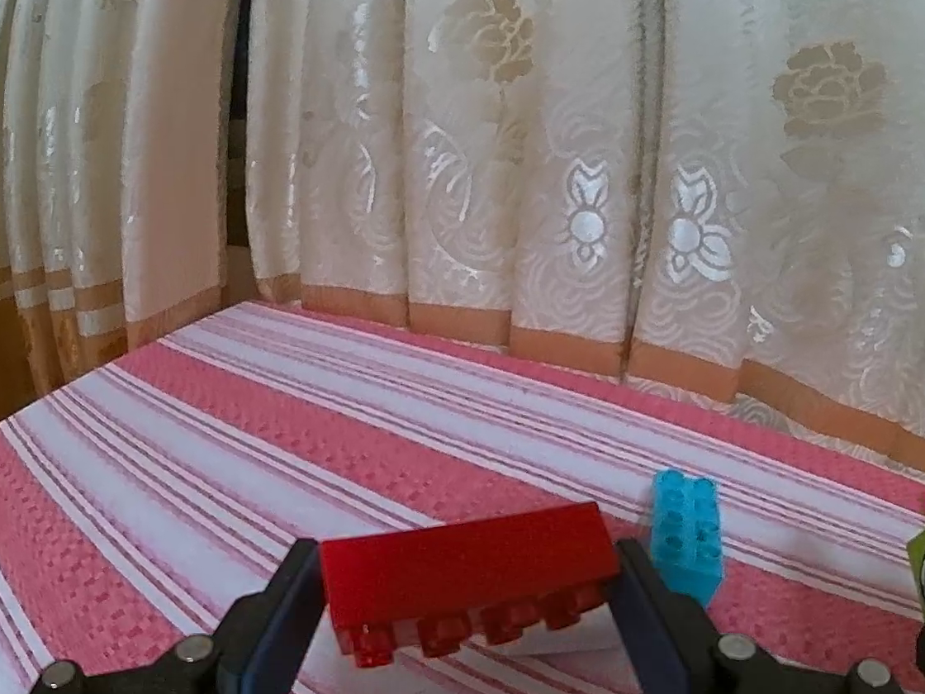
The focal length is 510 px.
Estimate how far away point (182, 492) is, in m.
0.24
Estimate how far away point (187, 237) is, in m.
0.41
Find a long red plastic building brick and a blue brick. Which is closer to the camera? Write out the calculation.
Long red plastic building brick: at (505, 574), depth ≈ 9.9 cm
Blue brick: at (684, 530), depth ≈ 18.8 cm
Comparison: 9.9 < 18.8
Answer: long red plastic building brick
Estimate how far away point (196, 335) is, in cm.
41.7
